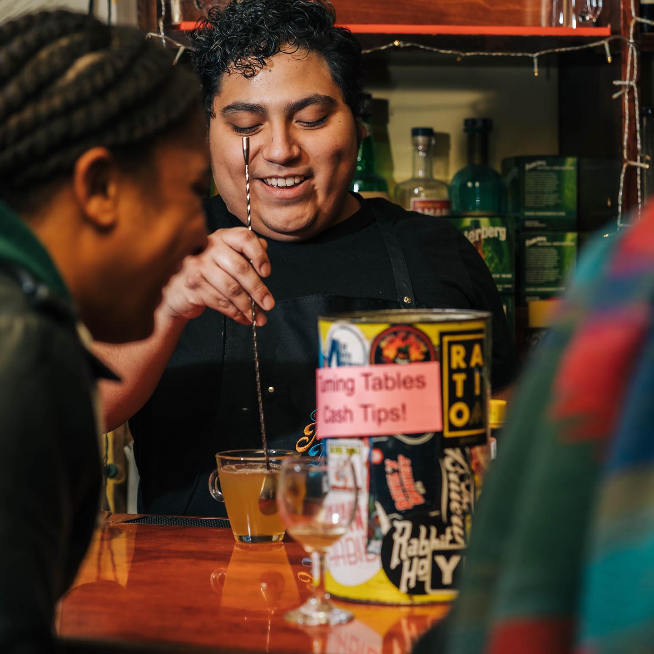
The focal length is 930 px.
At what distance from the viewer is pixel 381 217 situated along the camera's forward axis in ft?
6.24

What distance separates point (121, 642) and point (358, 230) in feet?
4.07

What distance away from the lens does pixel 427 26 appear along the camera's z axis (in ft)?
6.64

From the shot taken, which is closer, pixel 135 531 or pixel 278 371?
pixel 135 531

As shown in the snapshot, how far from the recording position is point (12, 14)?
2.31 m

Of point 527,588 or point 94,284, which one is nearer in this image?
point 527,588

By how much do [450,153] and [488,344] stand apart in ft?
5.38

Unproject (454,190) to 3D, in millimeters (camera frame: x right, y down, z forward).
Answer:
(311, -334, 2260)

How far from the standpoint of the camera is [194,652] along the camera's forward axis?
70cm

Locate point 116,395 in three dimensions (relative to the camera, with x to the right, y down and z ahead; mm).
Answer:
(-350, 114, 1538)

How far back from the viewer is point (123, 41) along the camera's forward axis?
30.1 inches

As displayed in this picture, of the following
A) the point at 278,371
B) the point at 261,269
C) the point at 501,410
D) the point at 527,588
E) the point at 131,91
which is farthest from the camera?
the point at 278,371

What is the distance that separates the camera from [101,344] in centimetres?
155

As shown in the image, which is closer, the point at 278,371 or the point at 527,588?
the point at 527,588

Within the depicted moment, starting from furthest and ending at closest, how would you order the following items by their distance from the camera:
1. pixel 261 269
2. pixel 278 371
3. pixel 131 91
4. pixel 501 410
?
pixel 278 371 → pixel 261 269 → pixel 501 410 → pixel 131 91

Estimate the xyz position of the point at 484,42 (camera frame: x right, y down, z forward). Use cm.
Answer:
(35, -64, 208)

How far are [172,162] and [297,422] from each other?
89 centimetres

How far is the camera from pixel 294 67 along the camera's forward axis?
170cm

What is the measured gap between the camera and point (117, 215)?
76 centimetres

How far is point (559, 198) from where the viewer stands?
2.20 m

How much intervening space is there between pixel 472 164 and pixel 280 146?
74 centimetres

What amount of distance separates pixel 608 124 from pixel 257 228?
91 cm

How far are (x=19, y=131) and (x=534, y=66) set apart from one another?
5.72ft
